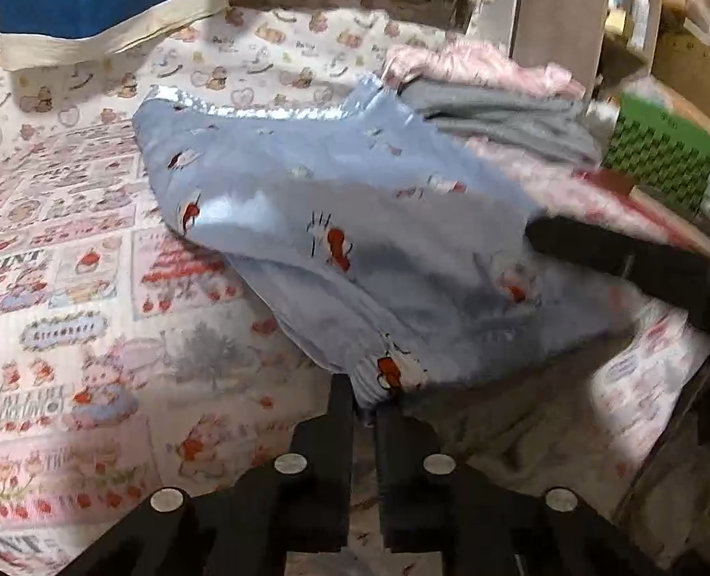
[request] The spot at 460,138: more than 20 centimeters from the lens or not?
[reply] Yes.
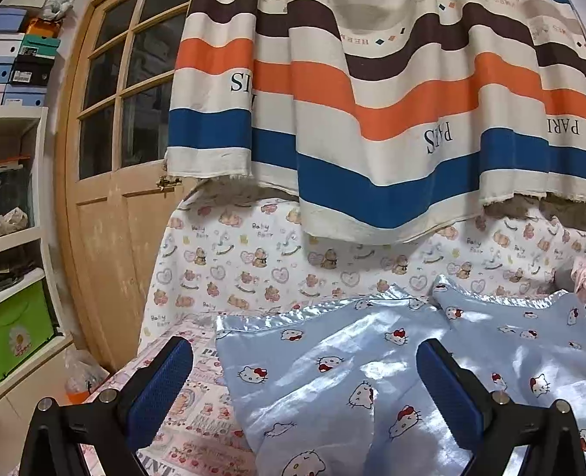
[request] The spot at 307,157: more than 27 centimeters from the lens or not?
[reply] Yes.
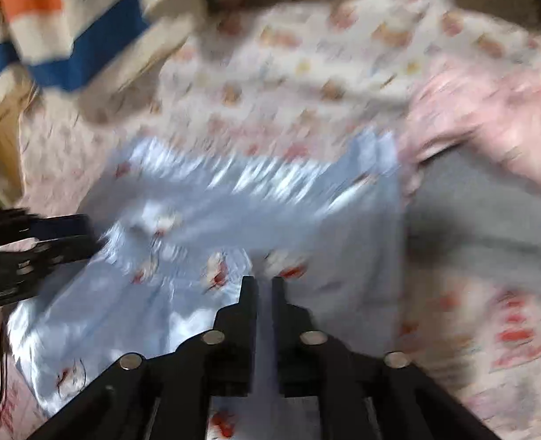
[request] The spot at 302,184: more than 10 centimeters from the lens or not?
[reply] Yes.
